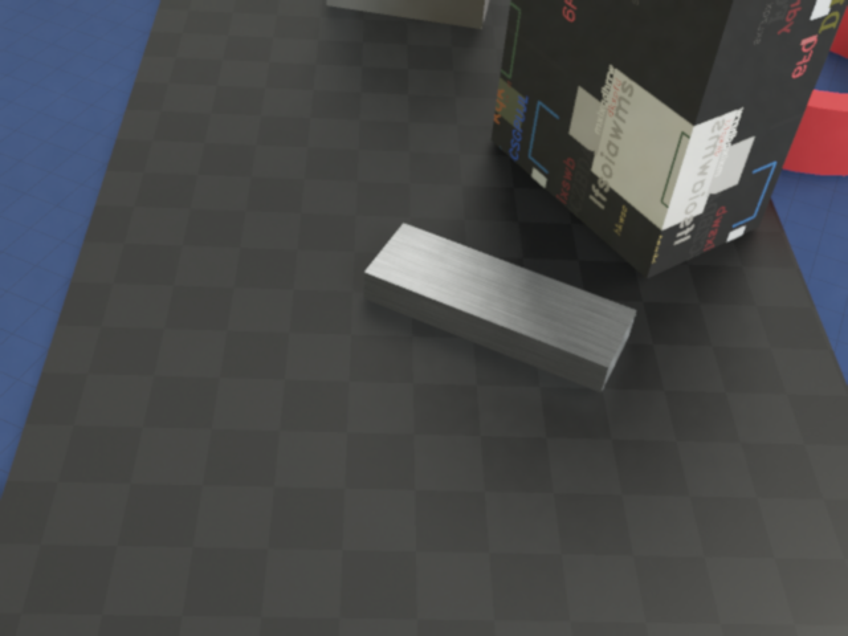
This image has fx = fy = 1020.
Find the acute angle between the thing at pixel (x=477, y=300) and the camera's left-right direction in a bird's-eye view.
about 26°
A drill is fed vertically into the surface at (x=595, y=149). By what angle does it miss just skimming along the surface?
about 0°
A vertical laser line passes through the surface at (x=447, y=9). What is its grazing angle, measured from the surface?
about 0°
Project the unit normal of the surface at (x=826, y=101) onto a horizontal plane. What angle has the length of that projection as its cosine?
about 89°
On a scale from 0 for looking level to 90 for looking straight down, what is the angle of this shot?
about 46°
